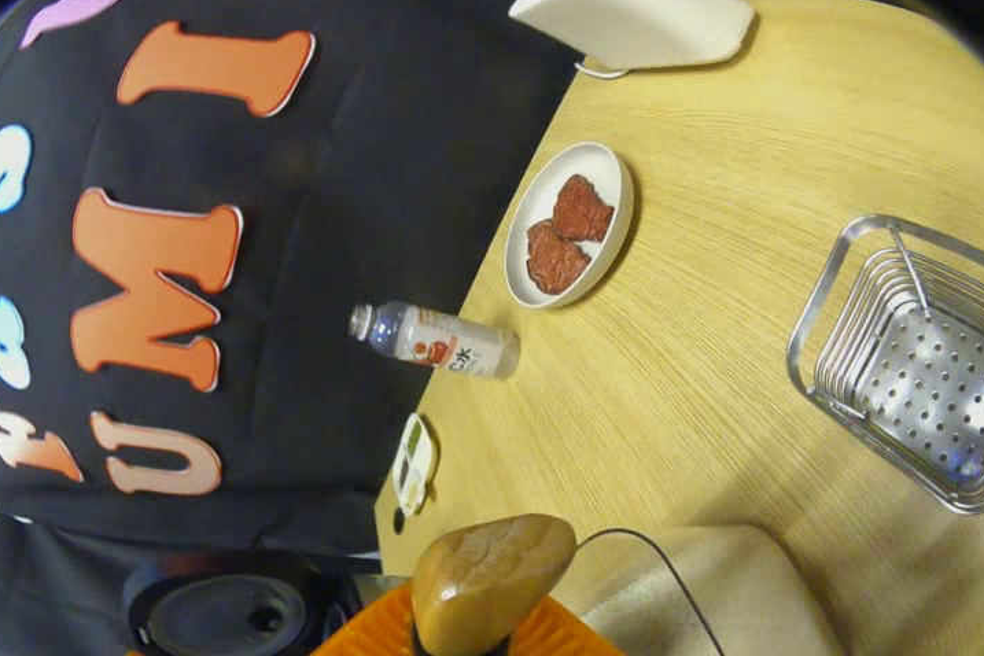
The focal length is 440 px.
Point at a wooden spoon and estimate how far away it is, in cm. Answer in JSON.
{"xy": [493, 582], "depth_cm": 8.5}
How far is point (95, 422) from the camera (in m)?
0.683
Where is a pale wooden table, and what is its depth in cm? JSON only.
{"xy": [715, 328], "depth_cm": 27.0}
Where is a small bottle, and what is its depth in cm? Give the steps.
Position in the image: (438, 341)
Endpoints: (349, 317), (516, 362)
Span in pixels = √((516 - 349)² + (362 - 317)²) = 173 px
Real span ≈ 19.6 cm
Distance from the camera = focal length · real span / span in pixels = 440 · 19.6 / 173 = 49.8 cm
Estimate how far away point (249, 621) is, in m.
0.392
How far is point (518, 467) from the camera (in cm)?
49.1
